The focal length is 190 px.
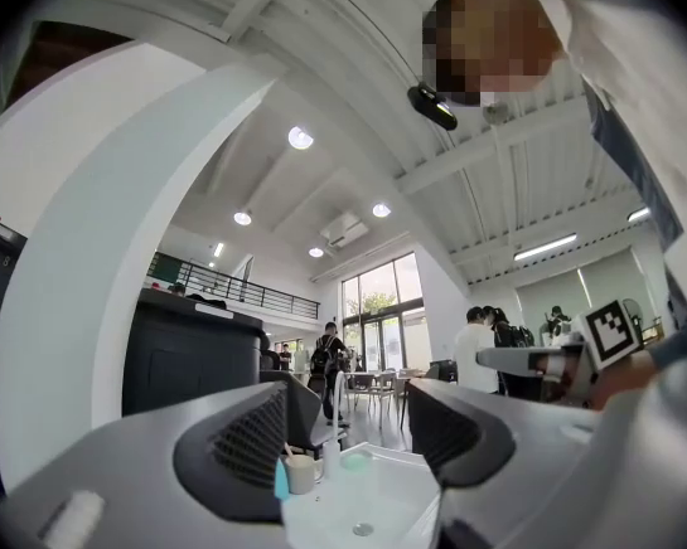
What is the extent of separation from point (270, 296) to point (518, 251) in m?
6.905

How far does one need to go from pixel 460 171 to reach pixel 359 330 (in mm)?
5561

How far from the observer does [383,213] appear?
16.915 feet

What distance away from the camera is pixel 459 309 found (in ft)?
14.540

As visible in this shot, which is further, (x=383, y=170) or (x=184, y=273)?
(x=184, y=273)

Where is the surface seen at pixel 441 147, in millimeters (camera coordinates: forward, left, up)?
(1499, -906, 1206)

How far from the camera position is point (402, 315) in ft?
18.363

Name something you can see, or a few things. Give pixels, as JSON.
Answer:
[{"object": "cup", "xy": [301, 472]}]

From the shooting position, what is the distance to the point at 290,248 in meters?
7.686

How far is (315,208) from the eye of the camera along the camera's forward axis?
6110 millimetres

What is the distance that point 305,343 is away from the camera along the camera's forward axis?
7097 millimetres

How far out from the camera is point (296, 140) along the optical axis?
3.455 meters

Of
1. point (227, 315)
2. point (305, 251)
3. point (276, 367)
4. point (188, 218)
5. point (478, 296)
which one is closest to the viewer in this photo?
point (227, 315)

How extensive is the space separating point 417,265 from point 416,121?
4690mm

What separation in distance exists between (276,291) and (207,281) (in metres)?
2.323

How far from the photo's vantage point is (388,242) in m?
6.013

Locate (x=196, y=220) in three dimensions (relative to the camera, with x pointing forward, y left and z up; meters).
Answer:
(5.289, 4.822, 1.839)

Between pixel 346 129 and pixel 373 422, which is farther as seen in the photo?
pixel 373 422
